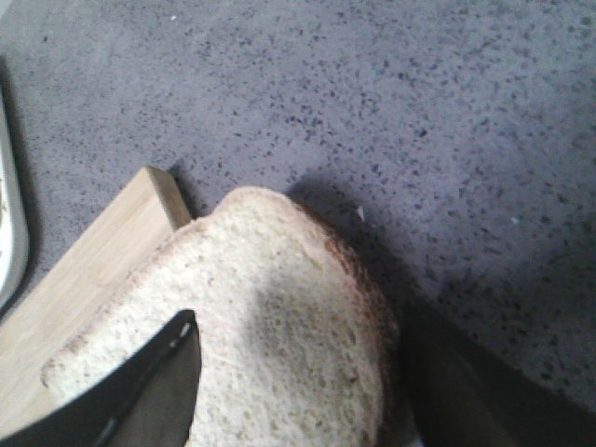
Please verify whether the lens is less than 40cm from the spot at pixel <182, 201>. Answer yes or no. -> Yes.
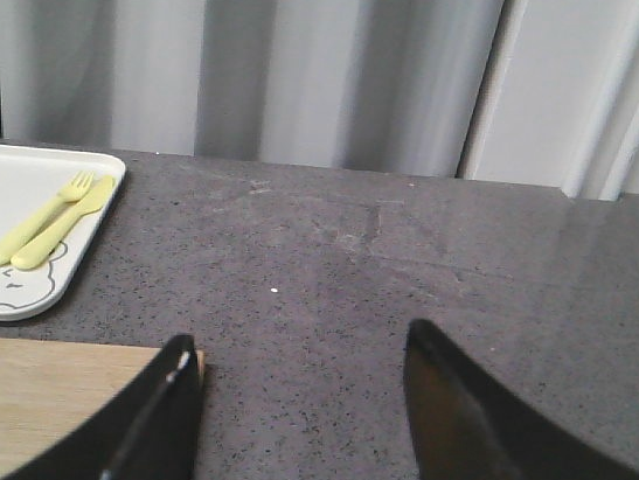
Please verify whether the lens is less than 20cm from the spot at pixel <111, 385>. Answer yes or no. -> No.
